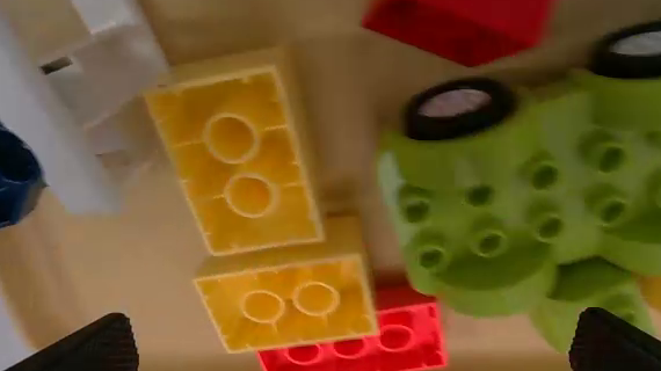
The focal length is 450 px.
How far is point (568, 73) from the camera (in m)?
0.126
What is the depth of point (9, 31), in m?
0.076
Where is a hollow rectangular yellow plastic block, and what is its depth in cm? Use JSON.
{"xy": [300, 295], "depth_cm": 13.8}
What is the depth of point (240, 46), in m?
0.124
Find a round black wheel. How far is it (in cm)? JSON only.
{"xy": [463, 107], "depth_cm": 11.3}
